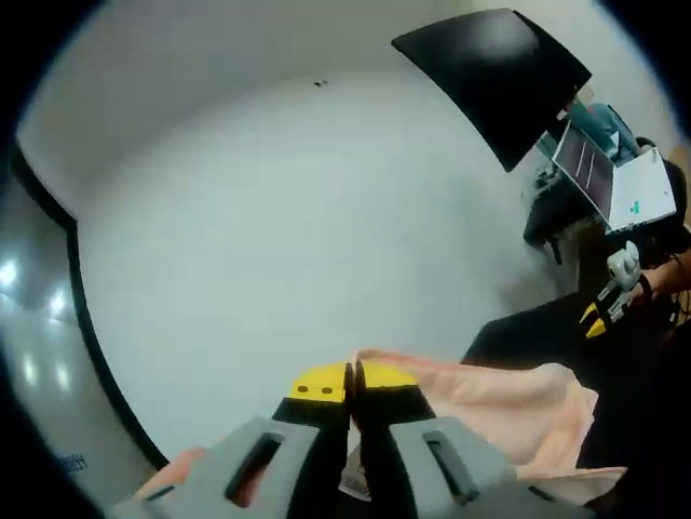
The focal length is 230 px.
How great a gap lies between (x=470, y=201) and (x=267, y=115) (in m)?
1.14

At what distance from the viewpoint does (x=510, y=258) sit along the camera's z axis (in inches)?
39.69

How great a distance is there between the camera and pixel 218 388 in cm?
51.1

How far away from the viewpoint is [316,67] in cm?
123.8

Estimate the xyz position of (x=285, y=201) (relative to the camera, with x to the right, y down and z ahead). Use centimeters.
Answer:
(-23.7, -21.4, 78.6)

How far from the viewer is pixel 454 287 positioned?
33.19 inches

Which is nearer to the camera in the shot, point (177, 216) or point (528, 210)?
point (177, 216)

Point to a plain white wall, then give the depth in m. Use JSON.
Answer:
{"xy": [270, 216], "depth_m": 0.750}

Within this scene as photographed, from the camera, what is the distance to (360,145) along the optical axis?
0.99 m

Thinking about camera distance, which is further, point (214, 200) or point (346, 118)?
point (346, 118)

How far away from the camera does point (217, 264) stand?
64.3cm

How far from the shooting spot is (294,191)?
810 millimetres

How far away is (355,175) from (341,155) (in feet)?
0.42

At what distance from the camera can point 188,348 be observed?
525 millimetres

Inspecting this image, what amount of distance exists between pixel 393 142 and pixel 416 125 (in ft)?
0.99

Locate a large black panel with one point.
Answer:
[497,75]

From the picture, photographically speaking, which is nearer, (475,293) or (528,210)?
(475,293)

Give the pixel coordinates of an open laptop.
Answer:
(610,184)

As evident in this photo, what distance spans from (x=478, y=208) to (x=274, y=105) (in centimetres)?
122.9

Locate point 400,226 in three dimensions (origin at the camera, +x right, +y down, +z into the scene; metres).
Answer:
(0.191, -0.134, 0.874)
